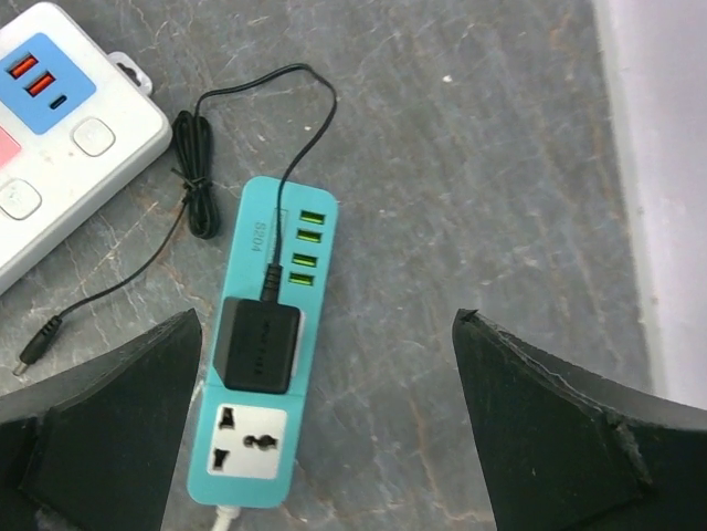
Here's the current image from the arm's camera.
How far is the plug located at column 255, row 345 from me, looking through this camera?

18.0 cm

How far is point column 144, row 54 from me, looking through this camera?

24.4 cm

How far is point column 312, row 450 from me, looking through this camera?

26.5 cm

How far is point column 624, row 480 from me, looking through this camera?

6.5 cm

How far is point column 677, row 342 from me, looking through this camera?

34.6 cm

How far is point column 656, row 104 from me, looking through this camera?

33.8 cm

